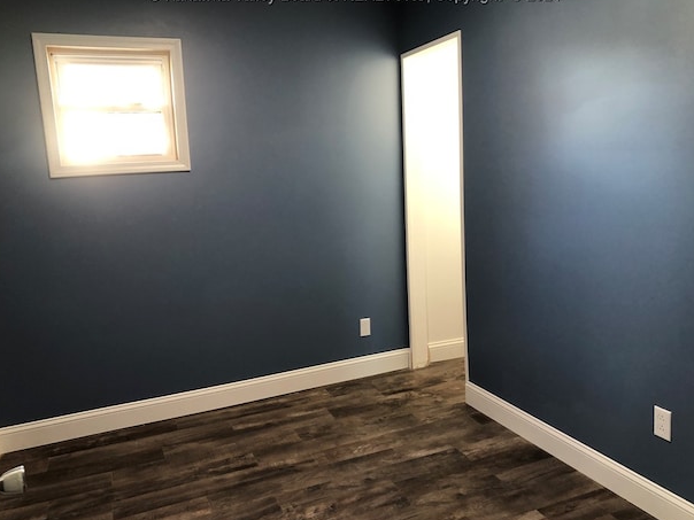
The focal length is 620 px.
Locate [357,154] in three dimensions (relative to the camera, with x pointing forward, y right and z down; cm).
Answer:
(388, 7, -66)

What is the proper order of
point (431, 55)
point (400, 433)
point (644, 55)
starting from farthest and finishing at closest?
point (431, 55)
point (400, 433)
point (644, 55)

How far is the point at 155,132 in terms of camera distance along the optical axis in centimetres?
346

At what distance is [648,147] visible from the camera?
2.26 metres

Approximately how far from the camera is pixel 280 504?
2.64m

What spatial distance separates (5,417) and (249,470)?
4.39ft

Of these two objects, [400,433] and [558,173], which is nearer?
[558,173]

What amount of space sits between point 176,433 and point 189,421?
146mm

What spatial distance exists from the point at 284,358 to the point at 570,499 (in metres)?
1.88

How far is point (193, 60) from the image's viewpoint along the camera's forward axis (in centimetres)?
340

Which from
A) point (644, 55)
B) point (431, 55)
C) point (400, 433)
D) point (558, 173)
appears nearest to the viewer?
point (644, 55)

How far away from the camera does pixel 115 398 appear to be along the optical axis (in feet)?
11.3

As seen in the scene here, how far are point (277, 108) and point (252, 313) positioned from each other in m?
1.22

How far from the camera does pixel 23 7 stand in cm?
303

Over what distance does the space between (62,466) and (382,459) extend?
1566 mm

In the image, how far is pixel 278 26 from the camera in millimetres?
3575

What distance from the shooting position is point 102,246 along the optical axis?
3.32m

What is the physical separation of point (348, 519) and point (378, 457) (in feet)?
1.71

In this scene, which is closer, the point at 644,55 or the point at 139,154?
the point at 644,55

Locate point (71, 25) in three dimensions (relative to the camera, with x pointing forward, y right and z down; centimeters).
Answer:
(311, -137, -117)

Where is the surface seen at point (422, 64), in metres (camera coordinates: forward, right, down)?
(3.92, 0.48, -1.24)

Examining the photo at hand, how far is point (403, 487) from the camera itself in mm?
2728

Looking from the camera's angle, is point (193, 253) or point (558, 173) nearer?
point (558, 173)
